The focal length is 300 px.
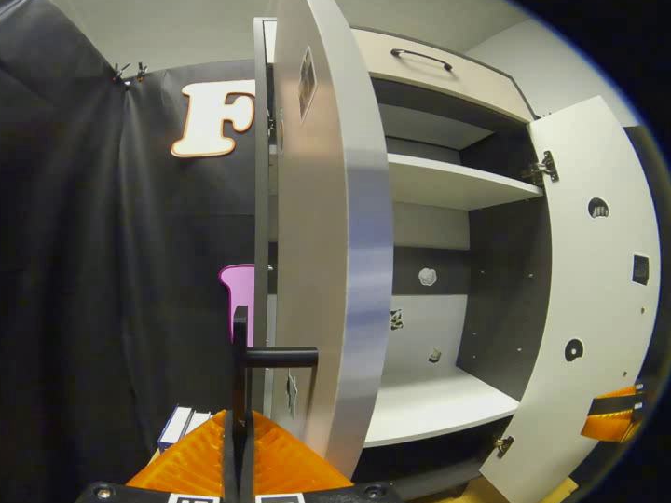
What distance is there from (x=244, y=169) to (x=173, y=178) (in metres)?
0.187

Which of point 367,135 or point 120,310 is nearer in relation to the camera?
point 367,135

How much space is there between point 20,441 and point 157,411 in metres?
0.475

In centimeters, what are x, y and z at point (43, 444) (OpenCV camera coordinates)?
(-50.4, 41.3, 22.8)

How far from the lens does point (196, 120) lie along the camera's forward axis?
2.205 ft

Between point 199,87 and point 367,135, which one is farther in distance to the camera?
point 199,87

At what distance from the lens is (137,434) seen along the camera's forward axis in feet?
1.892

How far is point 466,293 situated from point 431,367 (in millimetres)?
216

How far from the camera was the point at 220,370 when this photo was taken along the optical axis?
67.1 cm

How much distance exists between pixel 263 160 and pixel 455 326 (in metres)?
0.616

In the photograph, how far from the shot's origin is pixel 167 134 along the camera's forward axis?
667 mm

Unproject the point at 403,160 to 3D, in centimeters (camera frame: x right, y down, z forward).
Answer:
(9.5, -13.1, 36.6)

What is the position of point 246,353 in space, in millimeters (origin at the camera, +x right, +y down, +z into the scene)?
(-33, 45, 105)

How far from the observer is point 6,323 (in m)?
0.236

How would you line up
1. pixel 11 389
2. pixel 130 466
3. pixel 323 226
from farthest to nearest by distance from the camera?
pixel 130 466 → pixel 11 389 → pixel 323 226

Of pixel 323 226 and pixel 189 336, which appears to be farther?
pixel 189 336

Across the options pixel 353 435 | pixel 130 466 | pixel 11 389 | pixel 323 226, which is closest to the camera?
pixel 353 435

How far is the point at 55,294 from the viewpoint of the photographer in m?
0.385

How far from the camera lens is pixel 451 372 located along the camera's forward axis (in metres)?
0.657

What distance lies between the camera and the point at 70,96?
1.311 ft

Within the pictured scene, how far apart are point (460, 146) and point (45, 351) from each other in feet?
3.435

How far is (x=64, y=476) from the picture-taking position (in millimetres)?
239

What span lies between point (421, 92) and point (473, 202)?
28.4 cm
